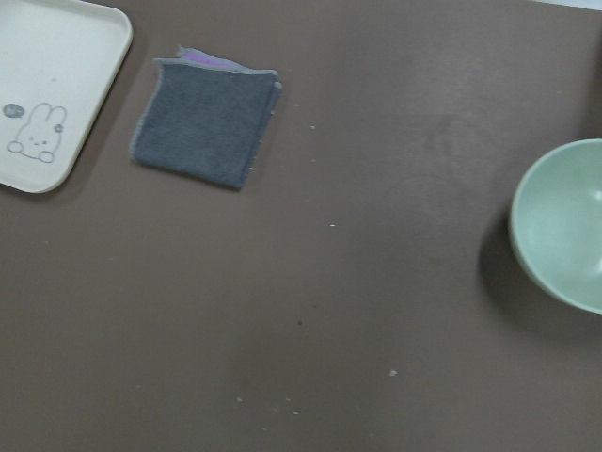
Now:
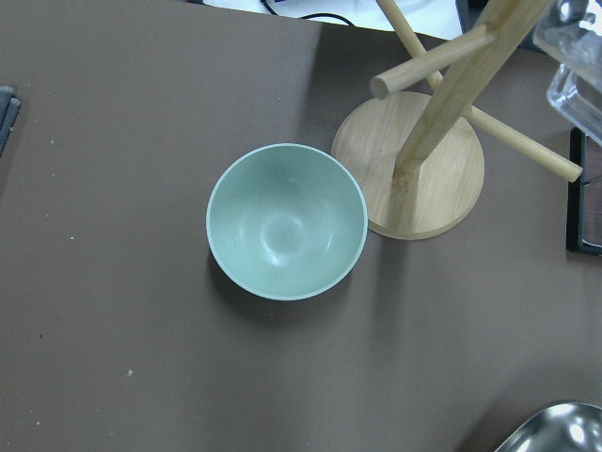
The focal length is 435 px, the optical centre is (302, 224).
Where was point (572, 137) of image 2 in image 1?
out of view
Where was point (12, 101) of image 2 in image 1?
[276, 84]
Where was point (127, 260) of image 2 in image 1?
[390, 254]
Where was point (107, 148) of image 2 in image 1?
[369, 137]
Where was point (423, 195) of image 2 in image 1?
out of view
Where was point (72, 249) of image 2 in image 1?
[333, 236]
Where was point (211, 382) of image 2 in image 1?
[483, 398]
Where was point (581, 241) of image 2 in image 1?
out of view
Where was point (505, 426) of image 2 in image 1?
out of view
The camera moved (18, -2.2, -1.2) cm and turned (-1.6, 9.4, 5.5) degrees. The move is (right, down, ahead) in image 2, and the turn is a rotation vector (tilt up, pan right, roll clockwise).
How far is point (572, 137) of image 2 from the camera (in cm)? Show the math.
Match in image 1: out of view, so can't triangulate
Depth by eye ≈ 43.6 cm
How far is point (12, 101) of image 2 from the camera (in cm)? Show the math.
Match in image 1: (276, 84)
Lens distortion: small
Without the rotation = (276, 84) rotated by (1.6, -9.4, -5.5) degrees = (188, 73)
Shift in x = 188 − 12 = 176 px
Pixels from centre = 188 − 302 = -114 px
Depth = (focal length × move right − pixels from centre × move ahead) ÷ shift = (435 × 18 − (-114) × (-1.2)) ÷ 176 = (7830 − 136.8) ÷ 176 = 7693.2 ÷ 176 = 43.7 cm
